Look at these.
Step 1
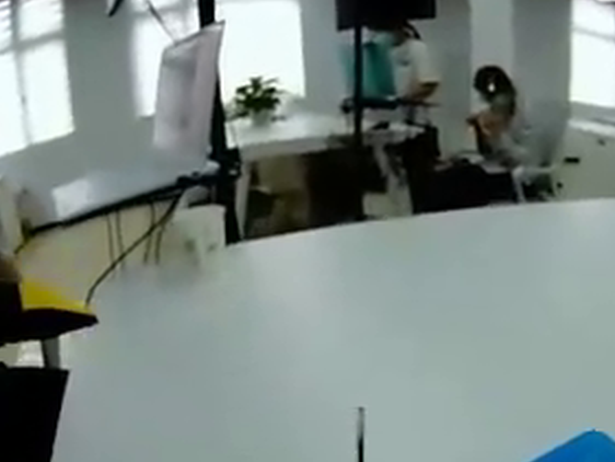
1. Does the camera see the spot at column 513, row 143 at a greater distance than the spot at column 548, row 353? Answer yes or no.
Yes.
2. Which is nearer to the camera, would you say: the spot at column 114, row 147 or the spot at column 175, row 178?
The spot at column 175, row 178.
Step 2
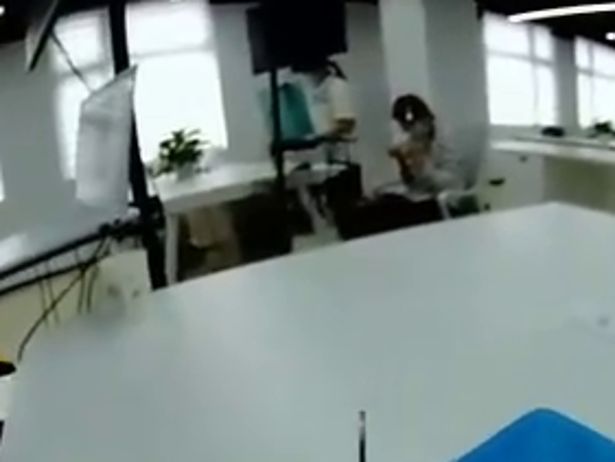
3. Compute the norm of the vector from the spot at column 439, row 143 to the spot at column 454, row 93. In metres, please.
2.18 m.
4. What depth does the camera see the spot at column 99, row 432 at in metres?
0.33 m.
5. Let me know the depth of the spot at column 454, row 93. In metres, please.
4.09 m.
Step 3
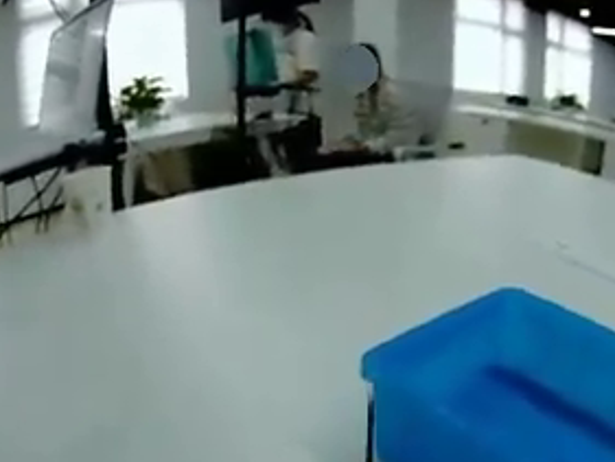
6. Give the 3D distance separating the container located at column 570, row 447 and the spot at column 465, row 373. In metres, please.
0.07 m.
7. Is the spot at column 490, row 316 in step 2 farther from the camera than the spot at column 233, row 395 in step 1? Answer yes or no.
Yes.
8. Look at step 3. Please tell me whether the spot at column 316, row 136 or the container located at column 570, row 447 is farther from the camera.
The spot at column 316, row 136.
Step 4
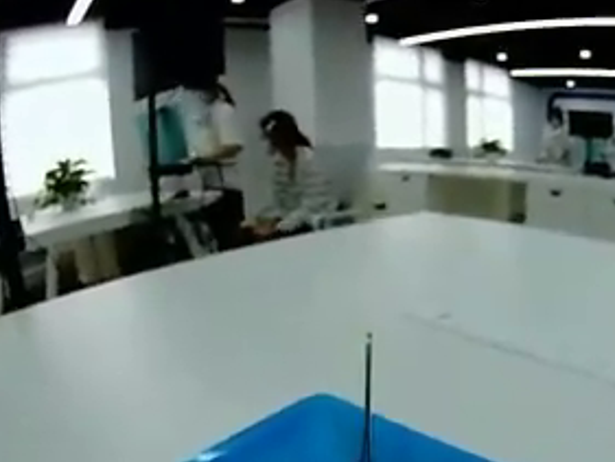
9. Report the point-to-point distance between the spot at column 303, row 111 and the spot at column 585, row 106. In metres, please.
3.31 m.
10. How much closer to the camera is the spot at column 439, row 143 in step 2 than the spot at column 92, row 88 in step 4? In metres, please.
1.83 m.
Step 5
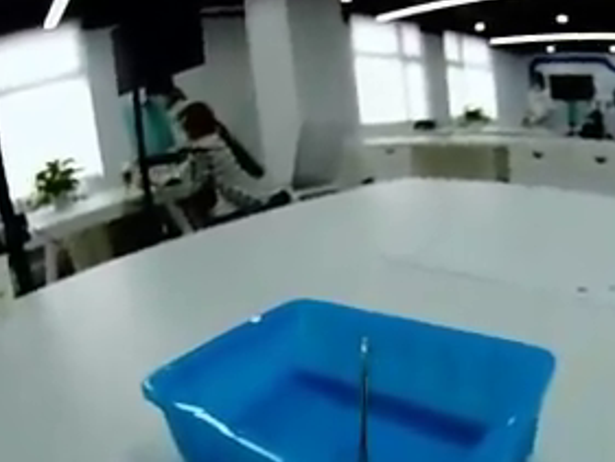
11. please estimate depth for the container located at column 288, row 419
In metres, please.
0.25 m.
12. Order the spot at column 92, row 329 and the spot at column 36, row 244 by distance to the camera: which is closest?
The spot at column 92, row 329.
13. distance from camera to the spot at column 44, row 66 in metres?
3.80 m.
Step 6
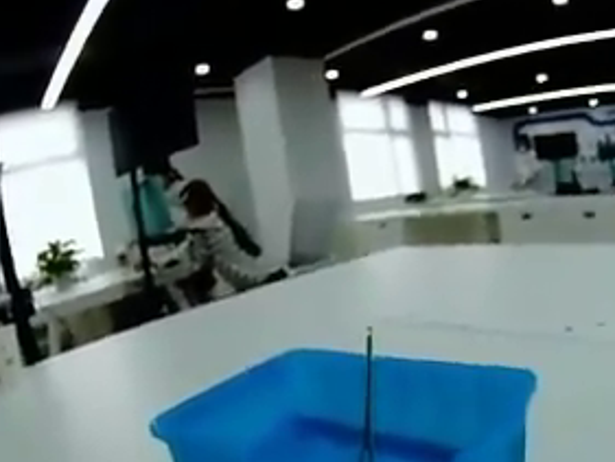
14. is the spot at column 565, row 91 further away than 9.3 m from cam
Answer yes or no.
No.
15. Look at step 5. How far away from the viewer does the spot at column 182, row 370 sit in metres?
0.23 m.
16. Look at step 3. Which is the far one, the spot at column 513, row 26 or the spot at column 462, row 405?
The spot at column 513, row 26.
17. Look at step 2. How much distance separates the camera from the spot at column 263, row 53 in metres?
1.90 m.
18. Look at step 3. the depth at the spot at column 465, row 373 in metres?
0.23 m.
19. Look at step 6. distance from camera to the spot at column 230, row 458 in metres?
0.17 m.
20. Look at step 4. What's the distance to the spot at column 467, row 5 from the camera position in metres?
4.52 m.
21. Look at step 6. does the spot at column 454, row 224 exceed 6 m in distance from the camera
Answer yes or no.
No.
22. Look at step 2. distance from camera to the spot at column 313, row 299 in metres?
0.56 m.
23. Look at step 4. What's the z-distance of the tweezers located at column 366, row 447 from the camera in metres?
0.19 m.
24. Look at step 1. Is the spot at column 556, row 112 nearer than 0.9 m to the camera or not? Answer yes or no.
No.
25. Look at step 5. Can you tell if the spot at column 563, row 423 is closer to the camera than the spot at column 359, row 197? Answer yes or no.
Yes.
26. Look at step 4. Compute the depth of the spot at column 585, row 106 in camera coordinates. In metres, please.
4.68 m.
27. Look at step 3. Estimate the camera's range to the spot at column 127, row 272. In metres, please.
0.44 m.
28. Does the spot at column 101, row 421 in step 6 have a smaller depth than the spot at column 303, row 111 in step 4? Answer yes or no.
Yes.
